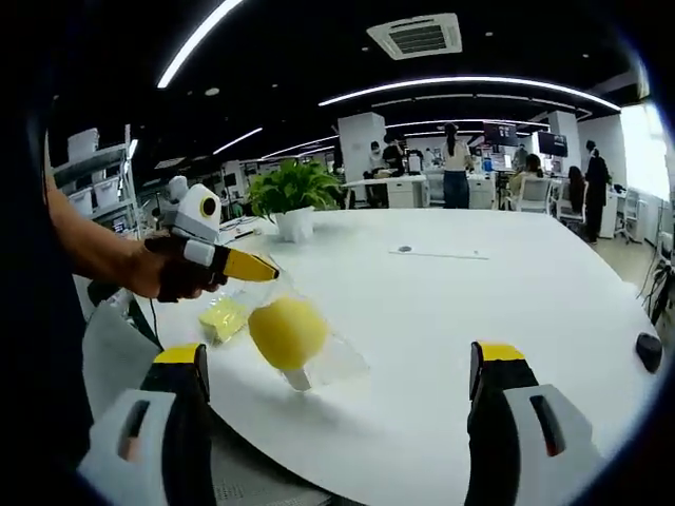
estimated depth of pixel x=394, y=187 (m) = 2.993
estimated depth of pixel x=314, y=285 (m) = 0.518
estimated depth of pixel x=430, y=414 (m) = 0.179
estimated depth of pixel x=447, y=276 (m) = 0.452
estimated depth of pixel x=224, y=227 (m) = 1.531
estimated depth of pixel x=409, y=164 (m) = 4.462
Euclidean pixel x=394, y=187–pixel x=314, y=285 (m) = 2.788
